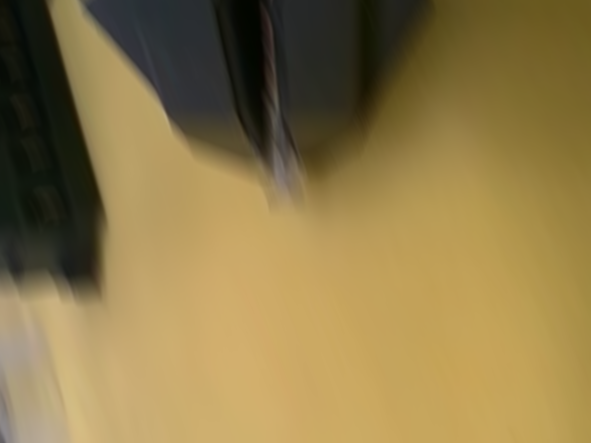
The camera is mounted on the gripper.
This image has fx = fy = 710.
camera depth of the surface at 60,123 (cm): 22
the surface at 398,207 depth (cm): 9
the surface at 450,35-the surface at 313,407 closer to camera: surface at 450,35
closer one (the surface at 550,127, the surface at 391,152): surface at 550,127
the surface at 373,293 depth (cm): 10
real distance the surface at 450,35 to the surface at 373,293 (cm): 4
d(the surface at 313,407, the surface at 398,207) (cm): 4
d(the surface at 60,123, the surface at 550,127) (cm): 17
